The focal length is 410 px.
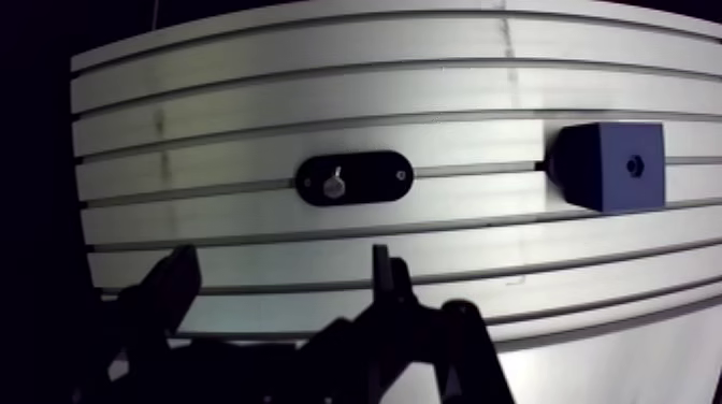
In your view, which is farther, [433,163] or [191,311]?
[191,311]

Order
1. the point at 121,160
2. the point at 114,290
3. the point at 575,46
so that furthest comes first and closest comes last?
the point at 114,290 → the point at 121,160 → the point at 575,46

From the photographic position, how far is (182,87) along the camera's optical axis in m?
0.366

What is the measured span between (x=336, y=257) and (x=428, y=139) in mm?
137

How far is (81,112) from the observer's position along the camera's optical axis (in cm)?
37.7

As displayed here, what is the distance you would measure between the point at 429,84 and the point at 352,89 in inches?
2.73

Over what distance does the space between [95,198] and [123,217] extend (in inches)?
1.74

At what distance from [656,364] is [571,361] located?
137 millimetres

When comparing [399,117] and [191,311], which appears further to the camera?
[191,311]

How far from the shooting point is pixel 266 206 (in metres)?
0.378

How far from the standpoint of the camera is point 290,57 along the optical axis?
35.9cm

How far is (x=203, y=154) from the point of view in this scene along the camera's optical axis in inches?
14.72

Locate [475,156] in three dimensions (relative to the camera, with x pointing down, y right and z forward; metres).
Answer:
(-0.052, 0.108, 0.364)

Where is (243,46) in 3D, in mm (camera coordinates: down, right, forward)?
(-158, -108, 359)

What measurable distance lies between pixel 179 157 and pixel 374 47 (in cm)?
21.3

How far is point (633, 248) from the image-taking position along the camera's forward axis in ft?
1.206

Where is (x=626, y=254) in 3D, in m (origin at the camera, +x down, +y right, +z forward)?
(0.044, 0.293, 0.375)

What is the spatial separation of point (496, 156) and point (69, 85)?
467 mm

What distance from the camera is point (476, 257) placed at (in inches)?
14.79

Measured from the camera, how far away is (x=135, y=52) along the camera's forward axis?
36.3 centimetres

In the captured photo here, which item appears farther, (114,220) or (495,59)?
(114,220)

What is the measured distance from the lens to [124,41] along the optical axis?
1.184 ft

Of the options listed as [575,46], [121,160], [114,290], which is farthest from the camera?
[114,290]
